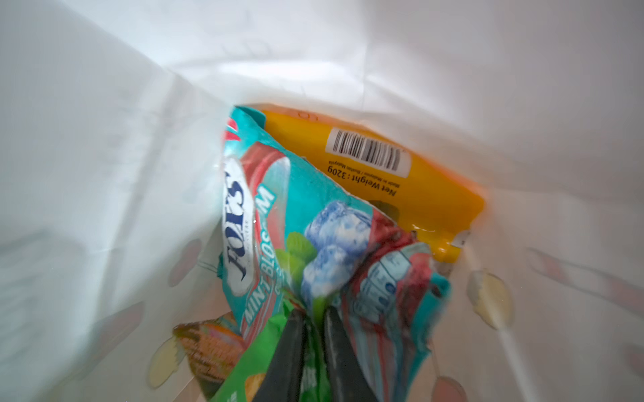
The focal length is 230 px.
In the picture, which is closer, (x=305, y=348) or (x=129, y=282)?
(x=305, y=348)

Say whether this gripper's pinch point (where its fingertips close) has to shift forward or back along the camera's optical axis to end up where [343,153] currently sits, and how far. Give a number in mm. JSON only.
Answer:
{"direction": "forward", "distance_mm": 30}

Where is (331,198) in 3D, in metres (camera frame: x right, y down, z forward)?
(0.008, 0.003, 0.095)

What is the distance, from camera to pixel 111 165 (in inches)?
2.97

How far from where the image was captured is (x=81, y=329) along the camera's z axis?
0.088 meters

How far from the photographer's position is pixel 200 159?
0.369ft

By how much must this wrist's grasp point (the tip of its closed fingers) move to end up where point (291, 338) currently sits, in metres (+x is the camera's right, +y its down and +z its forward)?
(-0.006, -0.005, -0.020)

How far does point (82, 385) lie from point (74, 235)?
68 mm

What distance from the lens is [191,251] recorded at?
0.140 m

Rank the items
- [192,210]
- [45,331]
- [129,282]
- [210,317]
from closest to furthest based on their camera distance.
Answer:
1. [45,331]
2. [129,282]
3. [192,210]
4. [210,317]

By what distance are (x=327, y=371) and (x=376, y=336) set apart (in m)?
0.028

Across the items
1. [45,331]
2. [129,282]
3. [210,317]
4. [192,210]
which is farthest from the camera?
[210,317]

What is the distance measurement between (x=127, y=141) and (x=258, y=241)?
64 mm

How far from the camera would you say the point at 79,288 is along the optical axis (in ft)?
0.269

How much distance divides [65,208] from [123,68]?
0.044 m

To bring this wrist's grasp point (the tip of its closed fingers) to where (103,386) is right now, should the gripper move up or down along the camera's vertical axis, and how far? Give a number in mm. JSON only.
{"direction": "down", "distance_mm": 35}

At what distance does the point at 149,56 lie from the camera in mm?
64

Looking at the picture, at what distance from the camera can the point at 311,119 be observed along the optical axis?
12.4 cm

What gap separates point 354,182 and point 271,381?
3.61 inches

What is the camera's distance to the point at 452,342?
0.408ft

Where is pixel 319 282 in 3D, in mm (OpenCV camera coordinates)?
(2, 34, 89)

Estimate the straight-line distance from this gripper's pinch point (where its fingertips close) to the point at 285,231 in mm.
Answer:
36

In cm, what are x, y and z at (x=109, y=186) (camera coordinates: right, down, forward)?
(-7.0, -0.1, 7.8)

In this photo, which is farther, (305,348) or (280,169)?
(280,169)

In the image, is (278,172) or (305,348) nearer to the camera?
(305,348)

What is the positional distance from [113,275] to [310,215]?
86 mm

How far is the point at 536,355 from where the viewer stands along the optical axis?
85mm
